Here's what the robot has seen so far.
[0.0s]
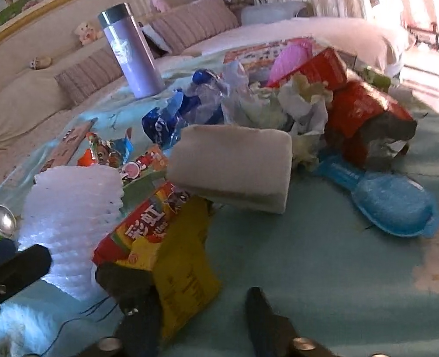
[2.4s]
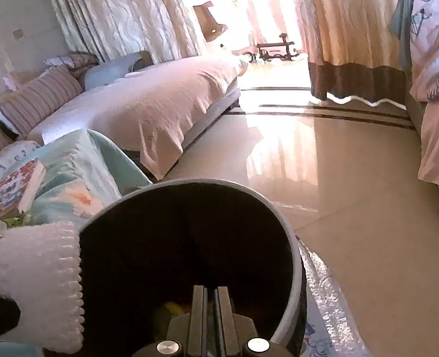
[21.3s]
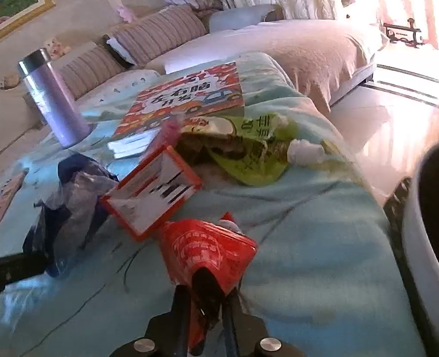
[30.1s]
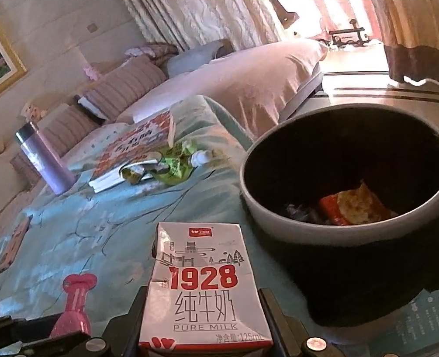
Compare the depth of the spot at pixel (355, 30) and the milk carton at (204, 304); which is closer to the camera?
the milk carton at (204, 304)
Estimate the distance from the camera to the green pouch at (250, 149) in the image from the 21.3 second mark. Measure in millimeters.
roughly 225 millimetres
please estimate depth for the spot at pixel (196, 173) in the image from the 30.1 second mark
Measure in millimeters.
roughly 336 millimetres
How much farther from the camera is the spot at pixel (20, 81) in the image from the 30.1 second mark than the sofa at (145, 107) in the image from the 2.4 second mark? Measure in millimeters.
691 millimetres
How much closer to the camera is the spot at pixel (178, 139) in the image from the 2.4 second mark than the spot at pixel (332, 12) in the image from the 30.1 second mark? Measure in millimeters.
1391 millimetres
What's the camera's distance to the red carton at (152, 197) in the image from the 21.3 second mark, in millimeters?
roughly 173 millimetres
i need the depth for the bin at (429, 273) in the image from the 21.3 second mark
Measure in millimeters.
roughly 89 millimetres
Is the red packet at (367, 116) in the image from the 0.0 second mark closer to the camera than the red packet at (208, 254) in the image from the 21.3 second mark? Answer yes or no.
no
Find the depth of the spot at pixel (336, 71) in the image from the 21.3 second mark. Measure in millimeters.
roughly 1055 millimetres
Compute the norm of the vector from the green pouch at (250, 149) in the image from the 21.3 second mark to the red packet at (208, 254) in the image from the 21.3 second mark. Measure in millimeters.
roughly 135 millimetres
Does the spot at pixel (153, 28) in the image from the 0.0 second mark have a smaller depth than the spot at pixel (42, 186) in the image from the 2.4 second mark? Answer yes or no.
no
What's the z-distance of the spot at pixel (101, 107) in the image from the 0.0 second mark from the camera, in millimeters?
roughly 549 millimetres
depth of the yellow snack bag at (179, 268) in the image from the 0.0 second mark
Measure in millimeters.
roughly 115 millimetres
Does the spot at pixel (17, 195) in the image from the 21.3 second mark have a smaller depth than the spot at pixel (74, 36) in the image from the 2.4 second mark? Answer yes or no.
yes
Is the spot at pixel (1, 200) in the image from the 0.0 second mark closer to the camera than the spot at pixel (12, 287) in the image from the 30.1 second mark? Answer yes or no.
no
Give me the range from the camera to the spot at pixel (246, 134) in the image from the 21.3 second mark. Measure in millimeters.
roughly 231 millimetres
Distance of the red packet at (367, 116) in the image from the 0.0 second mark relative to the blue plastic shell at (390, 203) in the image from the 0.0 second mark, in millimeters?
roughly 59 millimetres
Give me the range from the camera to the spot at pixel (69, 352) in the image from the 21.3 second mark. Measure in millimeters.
roughly 132 millimetres
